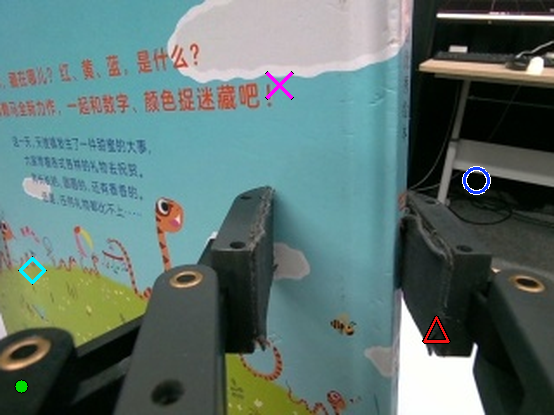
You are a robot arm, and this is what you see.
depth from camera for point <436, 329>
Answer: roughly 7.4 cm
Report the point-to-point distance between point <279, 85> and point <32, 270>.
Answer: roughly 21.2 cm
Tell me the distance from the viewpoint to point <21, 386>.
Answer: roughly 5.0 cm
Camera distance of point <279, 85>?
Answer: roughly 8.8 cm
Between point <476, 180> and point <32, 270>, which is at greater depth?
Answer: point <476, 180>
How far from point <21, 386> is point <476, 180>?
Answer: roughly 226.8 cm
